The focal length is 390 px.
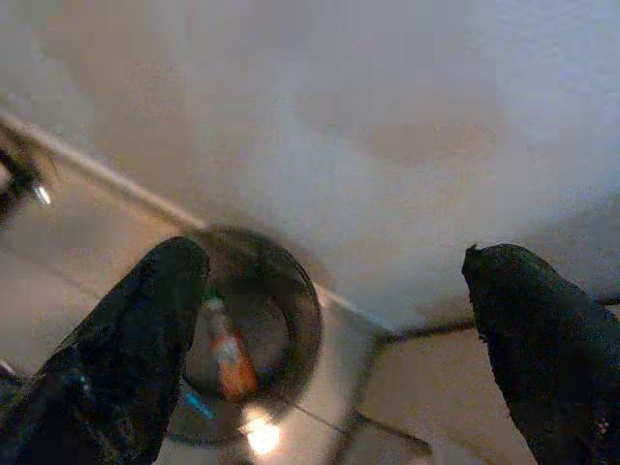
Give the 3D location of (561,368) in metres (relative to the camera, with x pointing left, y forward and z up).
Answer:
(-0.043, 0.067, -0.023)

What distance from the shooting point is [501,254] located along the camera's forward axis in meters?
0.09

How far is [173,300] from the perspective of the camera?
0.255ft

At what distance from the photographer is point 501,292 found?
84 mm

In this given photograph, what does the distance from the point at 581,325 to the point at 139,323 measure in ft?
0.24

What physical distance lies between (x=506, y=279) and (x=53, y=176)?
807 mm

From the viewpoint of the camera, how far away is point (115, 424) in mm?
60

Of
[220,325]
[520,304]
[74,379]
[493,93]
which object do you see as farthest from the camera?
[220,325]

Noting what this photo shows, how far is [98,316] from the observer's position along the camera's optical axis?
0.216 feet

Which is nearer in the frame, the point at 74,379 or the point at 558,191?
the point at 74,379

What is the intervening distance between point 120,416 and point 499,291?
75mm

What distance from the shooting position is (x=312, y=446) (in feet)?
2.13

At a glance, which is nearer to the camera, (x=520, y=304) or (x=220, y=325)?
(x=520, y=304)

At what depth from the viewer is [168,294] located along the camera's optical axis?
77 millimetres

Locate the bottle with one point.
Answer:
(225, 352)

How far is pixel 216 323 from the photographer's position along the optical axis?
0.65 m

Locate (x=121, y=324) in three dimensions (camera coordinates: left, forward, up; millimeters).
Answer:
(30, 65, -15)

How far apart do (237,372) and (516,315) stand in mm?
601
